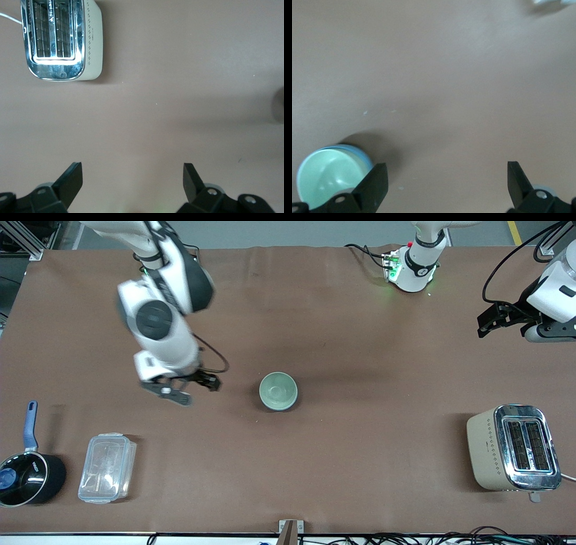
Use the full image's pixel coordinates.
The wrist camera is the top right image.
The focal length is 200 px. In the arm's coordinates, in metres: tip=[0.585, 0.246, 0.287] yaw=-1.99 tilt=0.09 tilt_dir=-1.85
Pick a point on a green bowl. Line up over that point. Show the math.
Green bowl: pixel (327, 174)
Spot straight below the gripper: (443, 106)
Error right in the picture ≈ -0.234 m
Error up in the picture ≈ -0.124 m
Picture right, in the arm's axes = (cos(yaw), sin(yaw)) = (cos(-1.99), sin(-1.99)) = (-0.407, -0.913)
Picture up, in the arm's axes = (-sin(yaw), cos(yaw)) = (0.913, -0.407)
Move = error right * picture right + error up * picture up = -0.234 * (-0.407, -0.913) + (-0.124) * (0.913, -0.407) = (-0.018, 0.264) m
Target = tip + move = (0.585, 0.246) + (-0.018, 0.264) = (0.567, 0.510) m
Length of the move = sqrt((-0.018)^2 + 0.264^2) = 0.265 m
Already lined up (within 0.02 m)? 0.265 >= 0.02, so no
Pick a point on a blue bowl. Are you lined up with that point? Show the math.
Blue bowl: pixel (358, 152)
Spot straight below the gripper: (443, 106)
Error right in the picture ≈ -0.174 m
Error up in the picture ≈ -0.084 m
Picture right, in the arm's axes = (cos(yaw), sin(yaw)) = (cos(-1.99), sin(-1.99)) = (-0.407, -0.913)
Picture up, in the arm's axes = (-sin(yaw), cos(yaw)) = (0.913, -0.407)
Move = error right * picture right + error up * picture up = -0.174 * (-0.407, -0.913) + (-0.084) * (0.913, -0.407) = (-0.006, 0.193) m
Target = tip + move = (0.585, 0.246) + (-0.006, 0.193) = (0.579, 0.439) m
Length of the move = sqrt((-0.006)^2 + 0.193^2) = 0.193 m
Lined up (within 0.02 m)? 0.193 >= 0.02, so no
